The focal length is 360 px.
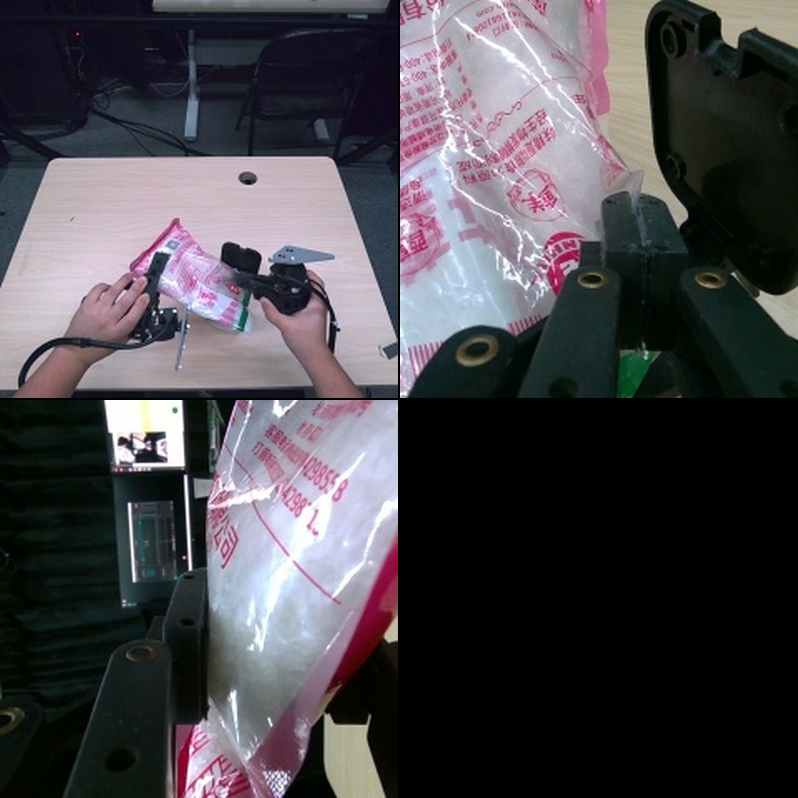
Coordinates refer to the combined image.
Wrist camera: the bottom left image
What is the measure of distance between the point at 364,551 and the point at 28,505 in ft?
11.737

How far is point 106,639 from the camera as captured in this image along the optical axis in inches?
132.92

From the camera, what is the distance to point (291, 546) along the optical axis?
0.230 ft

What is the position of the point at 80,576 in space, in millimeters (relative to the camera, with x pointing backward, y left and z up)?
(-3291, 1035, 197)

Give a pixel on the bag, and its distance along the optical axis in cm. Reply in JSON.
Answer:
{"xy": [314, 565], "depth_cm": 6.5}

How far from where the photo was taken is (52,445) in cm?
312.8

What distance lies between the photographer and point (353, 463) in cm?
6.1

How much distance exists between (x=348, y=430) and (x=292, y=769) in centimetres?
6.9

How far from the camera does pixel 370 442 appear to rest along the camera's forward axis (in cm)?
5.9

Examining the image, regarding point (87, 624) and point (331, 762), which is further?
point (87, 624)

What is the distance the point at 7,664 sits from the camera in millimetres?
3531

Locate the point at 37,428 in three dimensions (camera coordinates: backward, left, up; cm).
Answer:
(-312.0, 133.4, 141.5)

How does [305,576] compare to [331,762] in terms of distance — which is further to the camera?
[331,762]

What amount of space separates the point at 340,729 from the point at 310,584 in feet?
1.629

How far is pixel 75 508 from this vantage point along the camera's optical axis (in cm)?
318.7

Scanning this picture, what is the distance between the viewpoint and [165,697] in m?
0.063

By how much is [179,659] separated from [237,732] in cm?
2.2

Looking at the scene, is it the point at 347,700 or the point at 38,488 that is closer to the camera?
the point at 347,700
